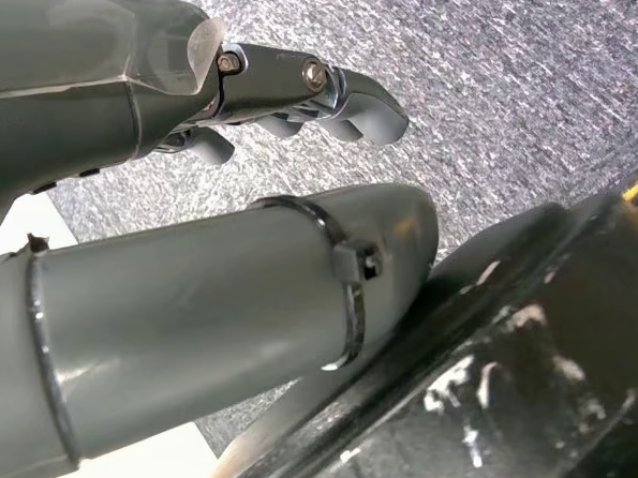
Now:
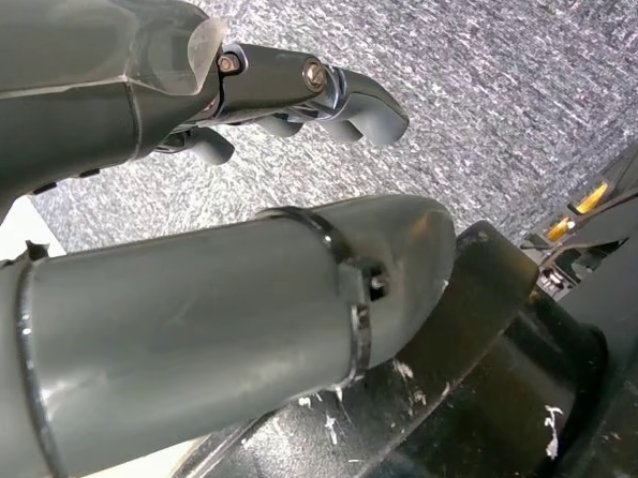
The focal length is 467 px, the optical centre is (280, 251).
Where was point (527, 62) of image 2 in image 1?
[564, 52]
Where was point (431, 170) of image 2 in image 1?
[454, 162]
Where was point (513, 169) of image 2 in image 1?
[540, 165]
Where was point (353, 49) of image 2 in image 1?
[378, 32]
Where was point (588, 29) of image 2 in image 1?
[633, 18]
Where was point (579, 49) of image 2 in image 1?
[622, 40]
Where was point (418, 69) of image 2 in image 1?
[447, 55]
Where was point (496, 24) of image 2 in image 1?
[534, 10]
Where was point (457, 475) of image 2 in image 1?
out of view
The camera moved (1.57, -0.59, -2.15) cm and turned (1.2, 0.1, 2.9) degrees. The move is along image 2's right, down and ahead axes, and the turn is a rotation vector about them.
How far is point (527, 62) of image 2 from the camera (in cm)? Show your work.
In image 1: (564, 52)
Lens distortion: small
With the camera's turn undone = (564, 52) rotated by (-1.2, -0.1, -2.9) degrees = (550, 50)
Parallax in x = 550 − 527 = 23 px
Pixels from centre = 550 − 280 = 270 px
Depth = (focal length × move right − pixels from centre × move ahead) / parallax = (467 × 1.57 − 270 × (-2.15)) / 23 = (733.19 − (-580.5)) / 23 = 1313.69 / 23 = 57.1 cm
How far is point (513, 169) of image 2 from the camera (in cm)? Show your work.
In image 1: (540, 165)
Lens distortion: small
With the camera's turn undone = (540, 165) rotated by (-1.2, -0.1, -2.9) degrees = (534, 162)
Parallax in x = 534 − 513 = 21 px
Pixels from centre = 534 − 280 = 254 px
Depth = (focal length × move right − pixels from centre × move ahead) / parallax = (467 × 1.57 − 254 × (-2.15)) / 21 = (733.19 − (-546.1)) / 21 = 1279.29 / 21 = 60.9 cm
